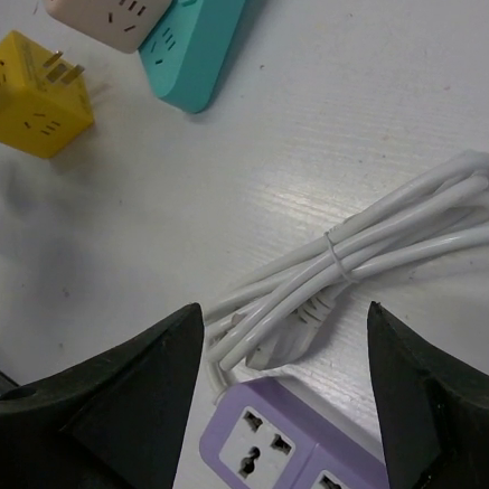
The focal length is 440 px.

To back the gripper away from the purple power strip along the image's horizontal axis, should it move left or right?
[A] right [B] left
B

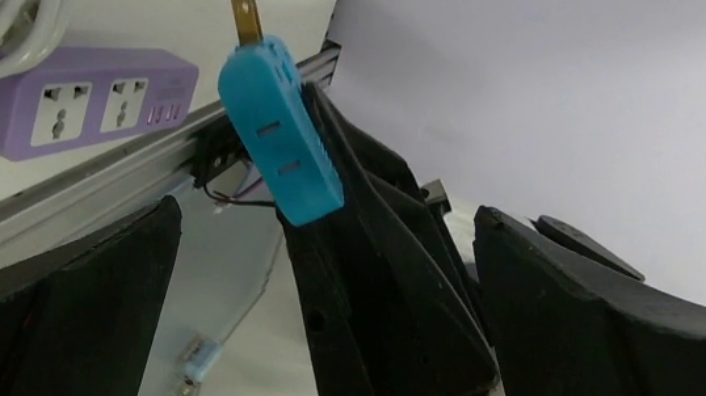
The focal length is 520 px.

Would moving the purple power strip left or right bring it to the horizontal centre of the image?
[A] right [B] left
A

